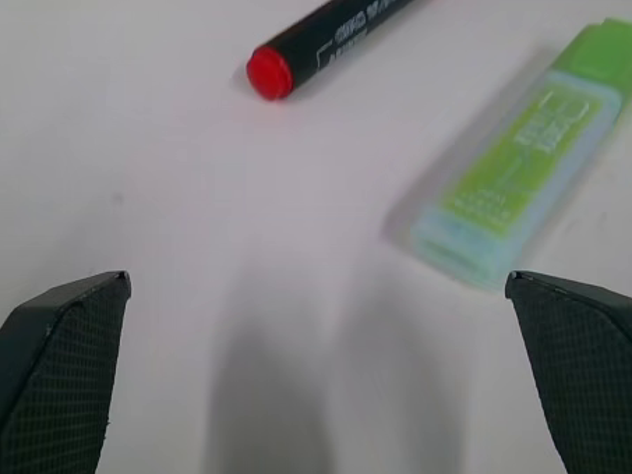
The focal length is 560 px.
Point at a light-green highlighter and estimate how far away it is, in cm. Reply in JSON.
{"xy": [473, 232], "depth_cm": 14.1}
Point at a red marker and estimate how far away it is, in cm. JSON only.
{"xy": [314, 41], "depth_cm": 19.1}
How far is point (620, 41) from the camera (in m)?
0.182
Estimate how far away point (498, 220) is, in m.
0.141
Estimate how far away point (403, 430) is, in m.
0.123
